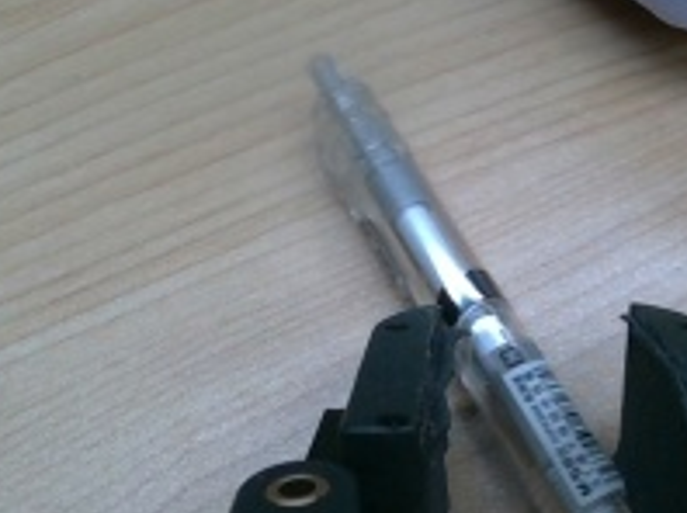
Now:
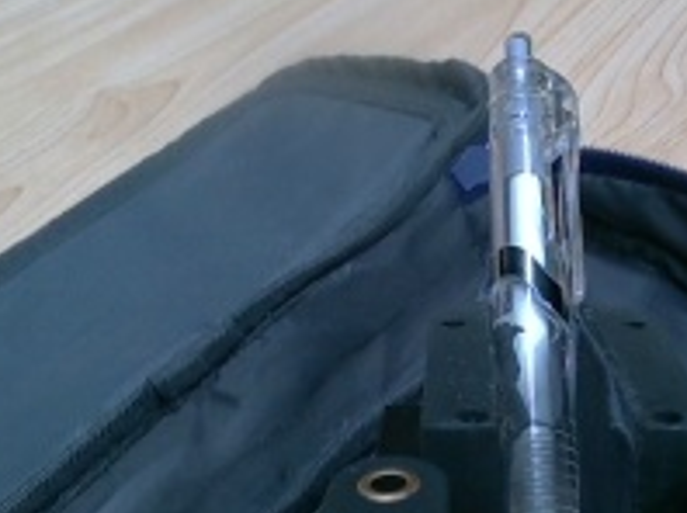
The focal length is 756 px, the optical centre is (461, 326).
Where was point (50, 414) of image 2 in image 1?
out of view
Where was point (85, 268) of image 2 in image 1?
out of view
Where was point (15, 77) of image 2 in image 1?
out of view
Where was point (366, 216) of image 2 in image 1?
out of view
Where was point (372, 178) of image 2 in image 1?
out of view
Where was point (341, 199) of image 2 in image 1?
out of view
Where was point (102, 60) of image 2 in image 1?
out of view
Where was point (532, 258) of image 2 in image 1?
moved
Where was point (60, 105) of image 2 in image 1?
out of view
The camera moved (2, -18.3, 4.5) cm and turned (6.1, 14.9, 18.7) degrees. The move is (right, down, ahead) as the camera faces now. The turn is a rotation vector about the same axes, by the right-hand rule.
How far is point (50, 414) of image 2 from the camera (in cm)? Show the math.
Same point in image 1: out of view, so can't triangulate
Depth: about 15.6 cm
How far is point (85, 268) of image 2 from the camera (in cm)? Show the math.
Same point in image 1: out of view, so can't triangulate
Depth: about 19.3 cm
